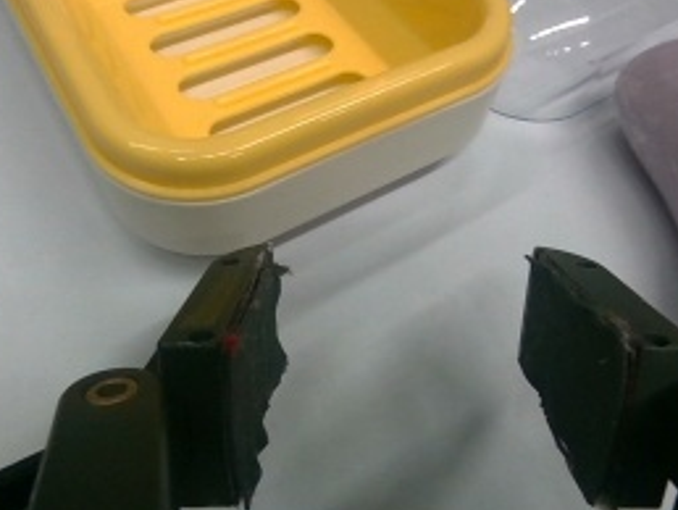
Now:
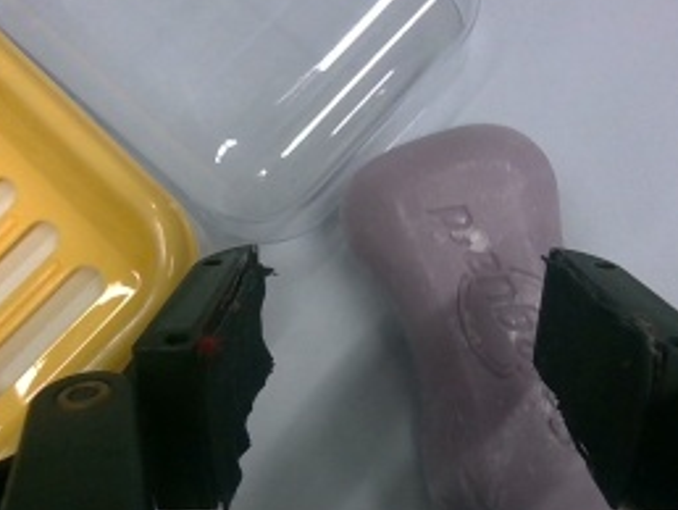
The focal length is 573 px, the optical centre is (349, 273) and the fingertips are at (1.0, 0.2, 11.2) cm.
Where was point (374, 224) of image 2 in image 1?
[673, 71]
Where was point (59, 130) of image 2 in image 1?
out of view
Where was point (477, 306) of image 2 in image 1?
out of view
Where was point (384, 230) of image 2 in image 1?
out of view
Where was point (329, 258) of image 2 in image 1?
[583, 141]
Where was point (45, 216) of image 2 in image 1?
[322, 30]
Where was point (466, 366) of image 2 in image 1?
out of view
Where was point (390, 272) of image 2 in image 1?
out of view
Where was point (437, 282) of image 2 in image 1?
out of view
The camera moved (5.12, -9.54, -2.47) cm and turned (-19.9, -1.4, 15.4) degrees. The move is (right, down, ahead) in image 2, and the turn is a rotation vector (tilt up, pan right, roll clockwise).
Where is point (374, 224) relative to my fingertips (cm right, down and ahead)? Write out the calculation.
Match in image 1: (673, 71)
Lens distortion: small
Corrected for the turn = (673, 71) rotated by (19.9, 1.4, -15.4) degrees = (663, -314)
Disparity in y = -314 − 224 = -538 px
Pixels from centre = -314 − 273 = -587 px
Depth = (focal length × move down − pixels from centre × move ahead) / disparity = (573 × (-9.54) − (-587) × (-2.47)) / (-538) = (-5466.42 − 1449.89) / (-538) = -6916.31 / (-538) = 12.9 cm
Right of the camera = (x − centre x) × depth / focal length = (374 − 349) × 12.9 / 573 = 0.6 cm
Down from the camera = (y − centre y) × depth / focal length = (224 − 273) × 12.9 / 573 = -1.1 cm
From the fingertips = (right, down, depth) − fingertips = (0.6, -1.1, 12.9) − (1.0, 0.2, 11.2) = (-0.4, -1.3, 1.7) cm
Between the fingers? no
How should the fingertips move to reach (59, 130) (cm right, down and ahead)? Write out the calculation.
Match in image 1: out of view, so can't triangulate
Depth by eye ≈ 12.5 cm
Right of the camera = (x − centre x) × depth / focal length = (59 − 349) × 12.5 / 573 = -6.3 cm
Down from the camera = (y − centre y) × depth / focal length = (130 − 273) × 12.5 / 573 = -3.1 cm
From the fingertips = (right, down, depth) − fingertips = (-6.3, -3.1, 12.5) − (1.0, 0.2, 11.2) = (-7.3, -3.3, 1.3) cm
Between the fingers? no
